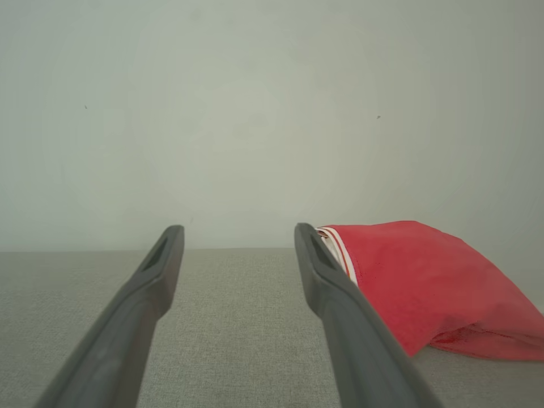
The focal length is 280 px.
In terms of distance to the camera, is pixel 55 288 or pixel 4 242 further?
pixel 4 242

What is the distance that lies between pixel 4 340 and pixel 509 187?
0.88 meters

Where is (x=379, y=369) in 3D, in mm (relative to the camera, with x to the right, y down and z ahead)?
(24, 36, 60)

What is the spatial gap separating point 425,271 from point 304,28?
0.46m

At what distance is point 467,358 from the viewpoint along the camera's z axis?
0.26 meters

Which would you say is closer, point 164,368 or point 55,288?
point 164,368

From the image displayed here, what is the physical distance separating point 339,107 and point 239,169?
0.23 m

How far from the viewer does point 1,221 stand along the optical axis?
588 millimetres

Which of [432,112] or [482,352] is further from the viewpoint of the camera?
[432,112]

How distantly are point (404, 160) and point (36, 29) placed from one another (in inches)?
29.75

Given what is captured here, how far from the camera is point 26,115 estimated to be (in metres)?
0.53

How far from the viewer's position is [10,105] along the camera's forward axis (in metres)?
0.53

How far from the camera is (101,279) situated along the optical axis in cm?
36.0

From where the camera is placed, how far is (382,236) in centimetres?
33.9

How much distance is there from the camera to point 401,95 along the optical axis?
1.828 feet

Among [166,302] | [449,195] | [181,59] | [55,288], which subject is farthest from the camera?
[449,195]

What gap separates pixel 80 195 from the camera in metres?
0.58

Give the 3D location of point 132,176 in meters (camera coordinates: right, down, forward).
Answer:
(-0.299, -0.059, 0.577)

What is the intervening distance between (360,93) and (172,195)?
0.43 metres

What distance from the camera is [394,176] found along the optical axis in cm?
60.1

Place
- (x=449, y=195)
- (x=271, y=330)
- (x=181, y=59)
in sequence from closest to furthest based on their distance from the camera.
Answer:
(x=271, y=330) → (x=181, y=59) → (x=449, y=195)

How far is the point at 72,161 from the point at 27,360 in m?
0.46

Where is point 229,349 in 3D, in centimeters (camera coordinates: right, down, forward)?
(-4.0, 13.9, 25.2)
